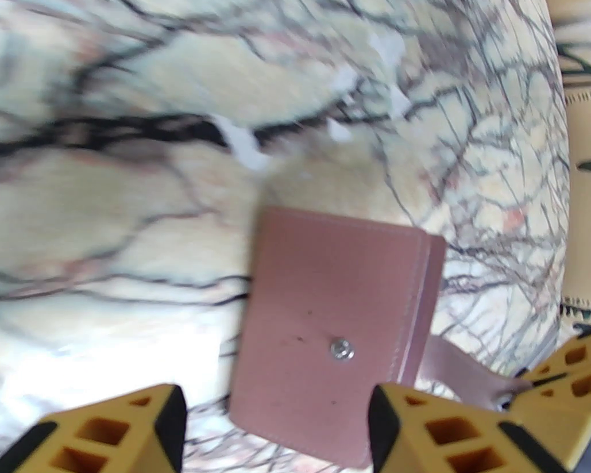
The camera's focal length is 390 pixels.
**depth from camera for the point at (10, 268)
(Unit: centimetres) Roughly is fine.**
11 cm

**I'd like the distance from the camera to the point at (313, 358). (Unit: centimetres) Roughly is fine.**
15 cm

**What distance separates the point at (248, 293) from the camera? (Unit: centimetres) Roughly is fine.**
17 cm

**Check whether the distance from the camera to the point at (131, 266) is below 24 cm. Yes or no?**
Yes

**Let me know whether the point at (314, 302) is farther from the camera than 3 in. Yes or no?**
Yes

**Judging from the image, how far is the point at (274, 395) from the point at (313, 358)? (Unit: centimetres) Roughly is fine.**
3 cm

